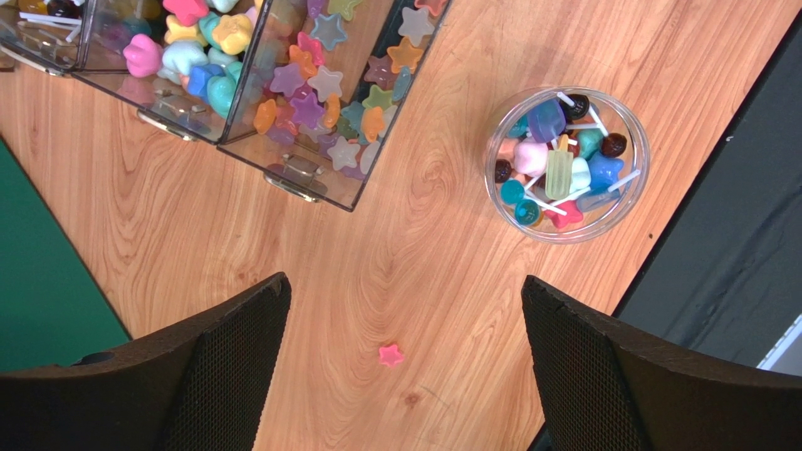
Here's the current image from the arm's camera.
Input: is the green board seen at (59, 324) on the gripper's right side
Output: no
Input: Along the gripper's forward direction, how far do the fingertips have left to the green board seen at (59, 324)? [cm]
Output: approx. 6.8 centimeters
